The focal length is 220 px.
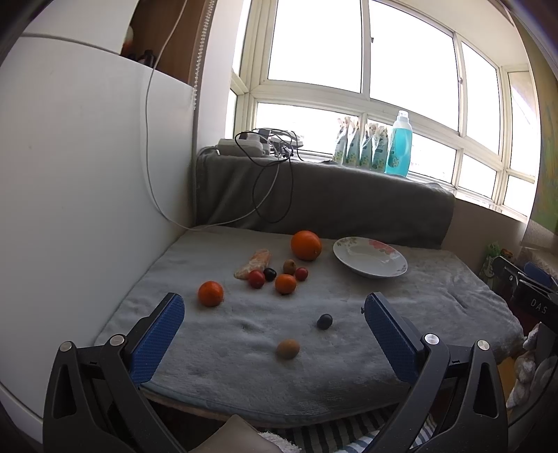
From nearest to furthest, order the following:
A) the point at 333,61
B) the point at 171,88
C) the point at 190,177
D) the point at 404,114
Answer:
the point at 171,88, the point at 190,177, the point at 404,114, the point at 333,61

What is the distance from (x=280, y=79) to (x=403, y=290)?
127.8cm

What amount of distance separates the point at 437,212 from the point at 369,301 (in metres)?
0.647

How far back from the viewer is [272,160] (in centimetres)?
52.8

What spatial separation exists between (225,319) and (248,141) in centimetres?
45.5

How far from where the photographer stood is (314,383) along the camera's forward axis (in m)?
0.194

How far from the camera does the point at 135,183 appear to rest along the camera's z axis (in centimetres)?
30.3

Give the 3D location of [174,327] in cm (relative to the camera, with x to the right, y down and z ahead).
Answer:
(-5.1, 4.8, 9.2)

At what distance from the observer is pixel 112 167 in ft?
0.776

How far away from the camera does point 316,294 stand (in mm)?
356

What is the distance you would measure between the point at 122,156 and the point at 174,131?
0.186 metres

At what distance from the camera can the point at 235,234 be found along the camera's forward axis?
0.537 m

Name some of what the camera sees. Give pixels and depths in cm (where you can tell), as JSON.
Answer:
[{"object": "brown kiwi", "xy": [288, 349], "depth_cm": 22.8}, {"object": "white panel", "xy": [87, 191]}, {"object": "grey towel-covered table", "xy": [244, 334], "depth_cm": 25.9}, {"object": "flowered white plate", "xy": [369, 257], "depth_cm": 48.1}, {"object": "dark plum", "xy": [324, 321], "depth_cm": 27.5}, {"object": "lone tangerine", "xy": [210, 293], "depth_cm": 29.7}]

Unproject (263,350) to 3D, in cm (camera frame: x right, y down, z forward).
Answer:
(-1.5, 14.8, 23.8)

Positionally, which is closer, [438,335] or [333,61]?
[438,335]

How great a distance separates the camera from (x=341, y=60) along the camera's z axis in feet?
3.204

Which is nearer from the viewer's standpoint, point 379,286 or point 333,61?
point 379,286

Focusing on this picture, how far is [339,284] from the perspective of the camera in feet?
1.267
